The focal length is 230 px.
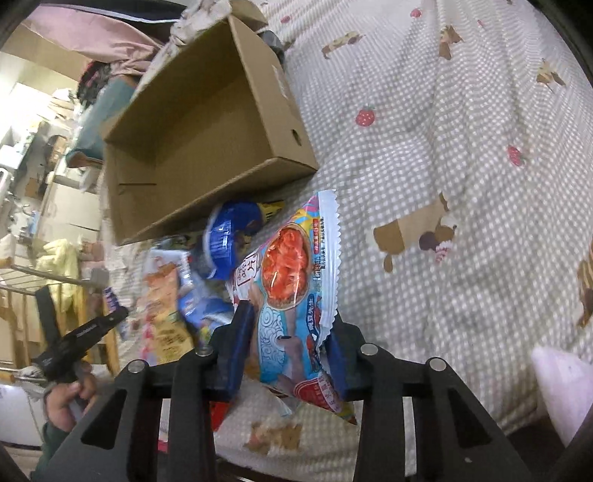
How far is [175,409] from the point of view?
4.3cm

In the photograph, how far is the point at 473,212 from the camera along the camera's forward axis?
0.138 meters

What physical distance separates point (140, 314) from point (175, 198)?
21.1 cm

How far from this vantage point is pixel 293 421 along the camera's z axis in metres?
0.158

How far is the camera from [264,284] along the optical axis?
0.114 meters

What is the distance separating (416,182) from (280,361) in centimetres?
16.0

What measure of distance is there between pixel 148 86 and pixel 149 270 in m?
0.229

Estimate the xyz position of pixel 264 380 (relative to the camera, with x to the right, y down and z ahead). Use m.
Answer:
(-0.015, 0.067, 0.098)

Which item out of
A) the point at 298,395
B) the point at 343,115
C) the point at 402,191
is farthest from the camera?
the point at 343,115

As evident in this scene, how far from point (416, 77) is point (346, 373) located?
26.6cm

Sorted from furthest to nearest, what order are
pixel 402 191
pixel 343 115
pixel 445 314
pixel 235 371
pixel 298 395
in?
pixel 343 115
pixel 402 191
pixel 445 314
pixel 298 395
pixel 235 371

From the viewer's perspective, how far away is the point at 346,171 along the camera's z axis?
0.199m

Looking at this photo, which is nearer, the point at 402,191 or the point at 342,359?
the point at 342,359

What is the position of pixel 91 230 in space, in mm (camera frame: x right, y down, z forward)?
(-2206, -140, 1791)

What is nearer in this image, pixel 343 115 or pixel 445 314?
pixel 445 314

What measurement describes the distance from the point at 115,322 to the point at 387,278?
0.354 meters

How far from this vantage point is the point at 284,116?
0.187 meters

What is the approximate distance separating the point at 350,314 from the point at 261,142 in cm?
21.0

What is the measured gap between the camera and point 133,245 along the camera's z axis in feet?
1.268

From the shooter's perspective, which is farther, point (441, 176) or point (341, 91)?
point (341, 91)

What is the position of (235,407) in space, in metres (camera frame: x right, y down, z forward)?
(-0.064, 0.180, 0.198)

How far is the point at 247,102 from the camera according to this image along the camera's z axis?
0.257 metres

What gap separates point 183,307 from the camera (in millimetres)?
187
